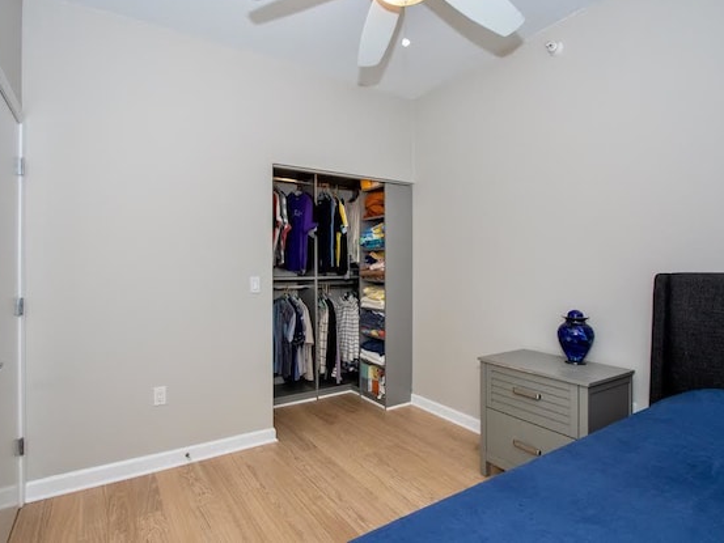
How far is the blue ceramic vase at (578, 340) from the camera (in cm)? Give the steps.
Edge pixels: (575, 309), (575, 364)
Actual span ≈ 30.9 cm
Span in pixels = 364 − 309 = 55 px
Focal length ≈ 410 px
Depth = focal length × actual span / span in pixels = 410 × 30.9 / 55 = 230.3 cm
